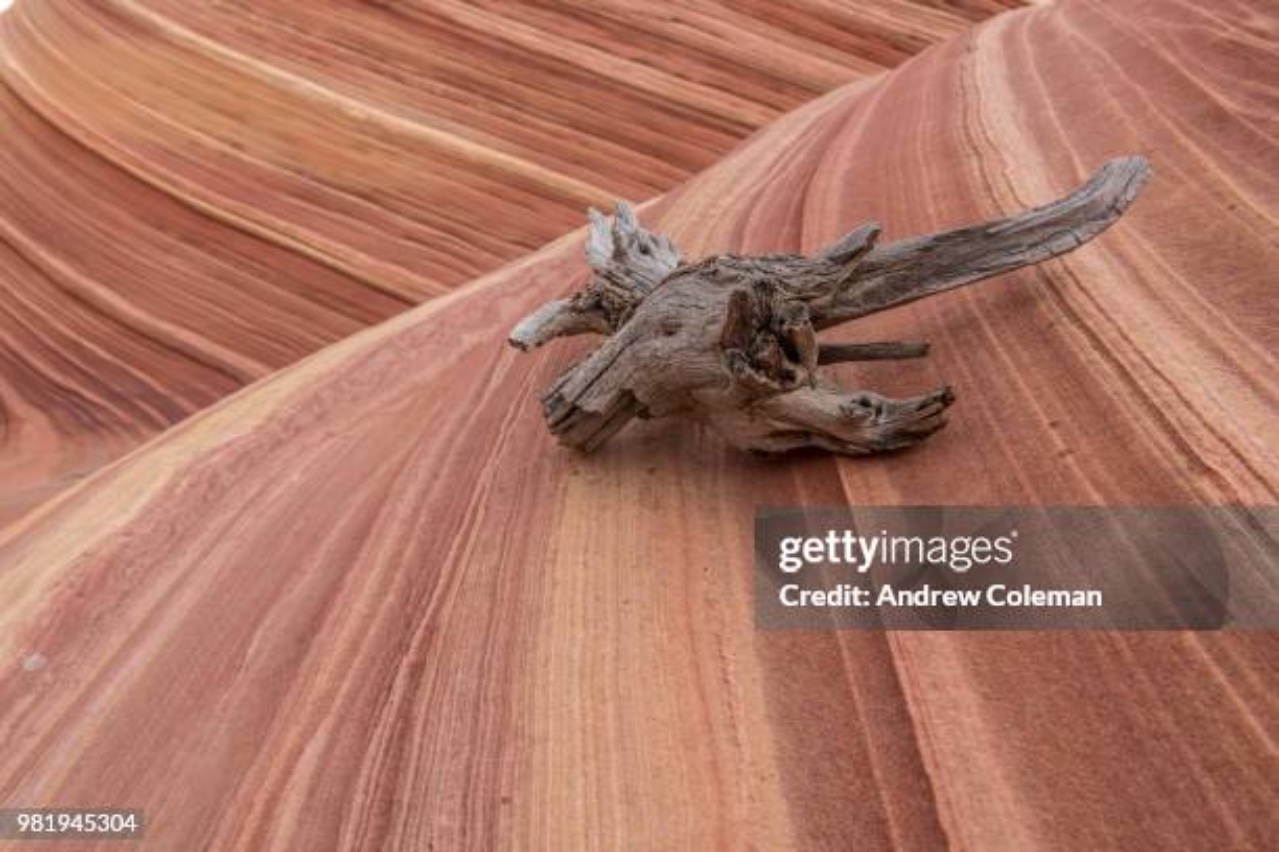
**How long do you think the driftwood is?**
54 centimetres

